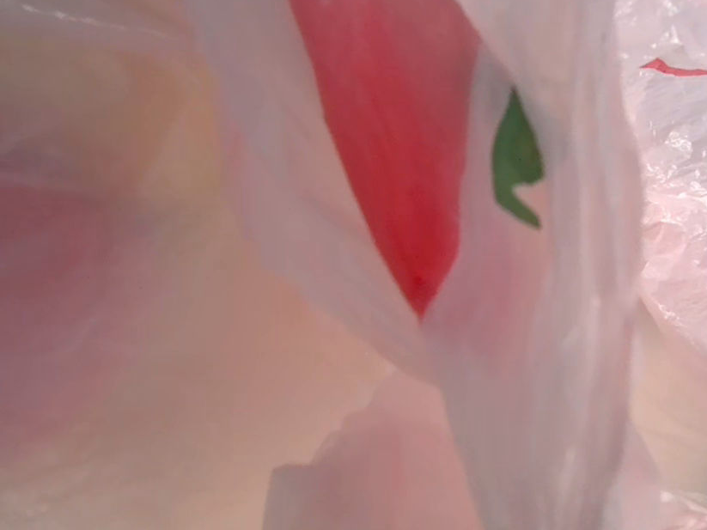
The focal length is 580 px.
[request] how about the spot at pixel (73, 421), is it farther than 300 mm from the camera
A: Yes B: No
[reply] B
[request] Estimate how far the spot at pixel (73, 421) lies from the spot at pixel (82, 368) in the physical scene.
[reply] 15 mm
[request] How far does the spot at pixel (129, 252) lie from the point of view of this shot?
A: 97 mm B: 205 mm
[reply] B
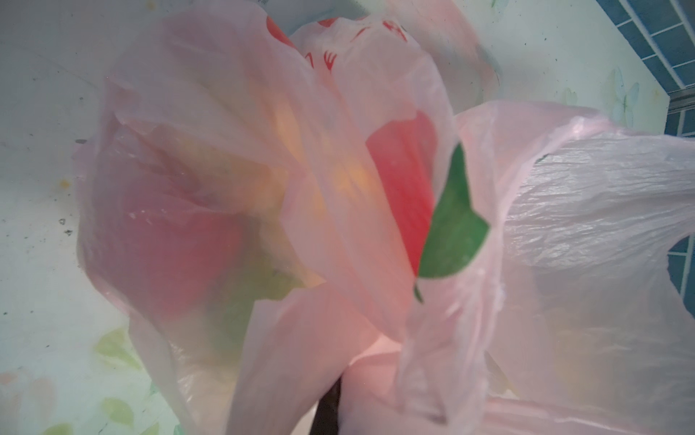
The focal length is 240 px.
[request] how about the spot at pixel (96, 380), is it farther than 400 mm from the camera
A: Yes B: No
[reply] B
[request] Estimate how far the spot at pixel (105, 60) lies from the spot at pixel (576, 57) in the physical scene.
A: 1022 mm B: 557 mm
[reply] B
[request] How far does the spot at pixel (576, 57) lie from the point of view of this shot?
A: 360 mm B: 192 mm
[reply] A
